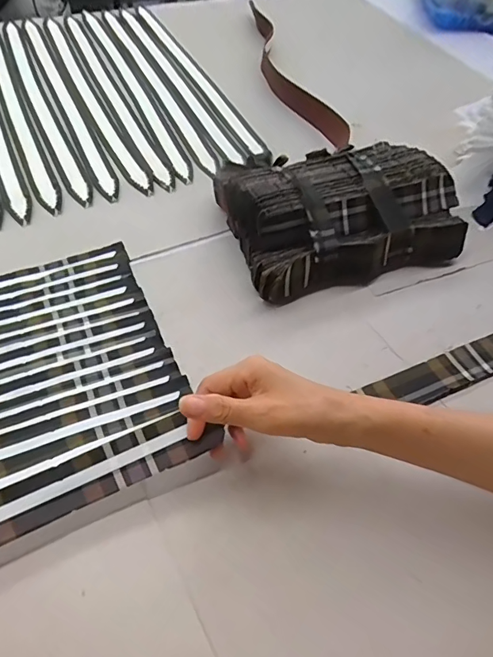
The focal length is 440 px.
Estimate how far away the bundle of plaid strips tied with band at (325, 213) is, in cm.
54.4
